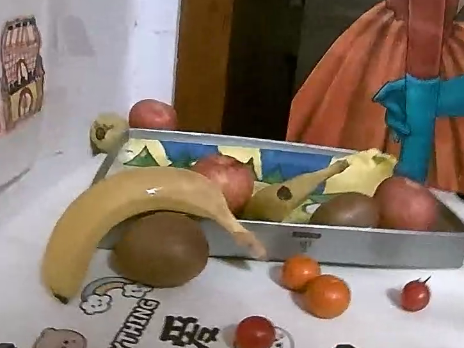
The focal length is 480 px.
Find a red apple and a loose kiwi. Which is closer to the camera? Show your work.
Red apple: pixel (152, 114), depth: about 64.1 cm
Loose kiwi: pixel (161, 249), depth: about 33.5 cm
Comparison: 33.5 < 64.1
Answer: loose kiwi
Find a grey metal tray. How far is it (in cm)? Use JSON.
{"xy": [363, 245], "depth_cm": 37.8}
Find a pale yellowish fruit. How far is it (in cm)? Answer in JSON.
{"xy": [107, 132], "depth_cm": 58.6}
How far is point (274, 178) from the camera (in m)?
0.571
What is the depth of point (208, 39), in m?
0.652
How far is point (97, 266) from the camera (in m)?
0.370
